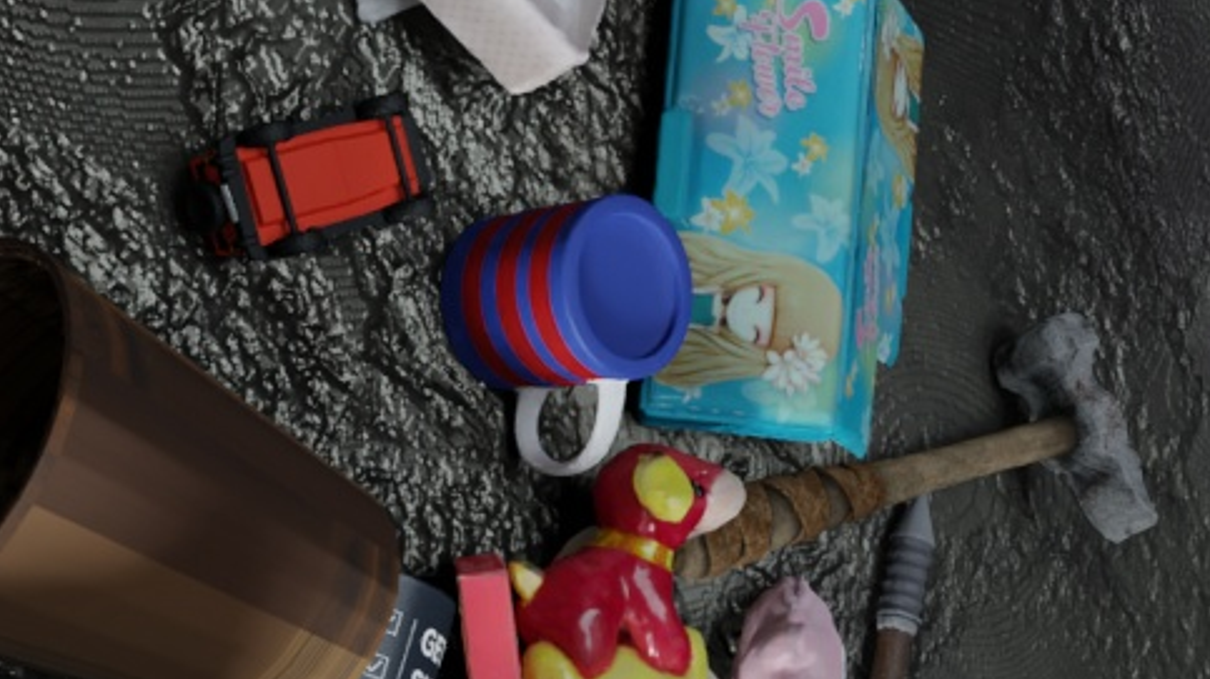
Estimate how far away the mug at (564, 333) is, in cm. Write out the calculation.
Opposite edges: (565, 203), (565, 476)
Physical size across the line of sight ≈ 11.4 cm
Size in pixels = 476 - 203 = 273 px
Focal length ≈ 2300 px
Depth = focal length · physical size / size in pixels = 2300 · 11.4 / 273 = 96.0 cm
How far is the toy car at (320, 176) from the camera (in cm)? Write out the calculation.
Opposite edges: (181, 216), (424, 154)
Physical size across the line of sight ≈ 9.6 cm
Size in pixels = √((424 - 181)² + (216 - 154)²) = 251 px
Depth = focal length · physical size / size in pixels = 2300 · 9.6 / 251 = 88.0 cm
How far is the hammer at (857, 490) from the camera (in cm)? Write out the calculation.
Opposite edges: (673, 570), (1123, 414)
Physical size across the line of sight ≈ 23.5 cm
Size in pixels = √((1123 - 673)² + (570 - 414)²) = 476 px
Depth = focal length · physical size / size in pixels = 2300 · 23.5 / 476 = 113.6 cm
